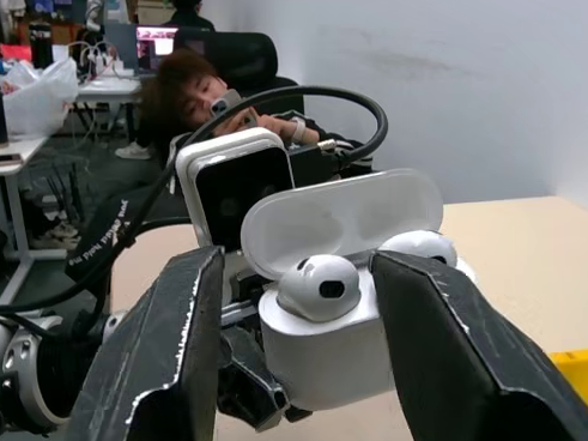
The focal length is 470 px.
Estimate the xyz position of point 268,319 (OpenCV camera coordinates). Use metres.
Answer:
(-0.007, 0.026, 0.125)

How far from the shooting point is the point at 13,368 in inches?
10.31

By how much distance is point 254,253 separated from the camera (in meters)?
0.132

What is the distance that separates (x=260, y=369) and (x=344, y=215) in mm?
50

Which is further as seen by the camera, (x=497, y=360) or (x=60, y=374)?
(x=60, y=374)

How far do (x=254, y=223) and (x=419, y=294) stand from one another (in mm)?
61

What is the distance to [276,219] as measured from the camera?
0.128 meters

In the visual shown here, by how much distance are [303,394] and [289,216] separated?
50 millimetres

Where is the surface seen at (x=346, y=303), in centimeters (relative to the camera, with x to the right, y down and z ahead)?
(1.4, 2.2, 12.5)

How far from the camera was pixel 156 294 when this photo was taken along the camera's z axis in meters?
0.072

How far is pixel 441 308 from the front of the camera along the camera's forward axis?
0.234 ft

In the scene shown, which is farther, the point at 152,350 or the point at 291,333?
the point at 291,333

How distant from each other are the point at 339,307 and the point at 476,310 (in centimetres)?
5.6

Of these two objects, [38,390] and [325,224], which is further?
[38,390]

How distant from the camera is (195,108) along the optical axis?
128.1cm

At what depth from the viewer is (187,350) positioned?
6.1 centimetres

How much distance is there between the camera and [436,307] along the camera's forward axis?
0.072 m
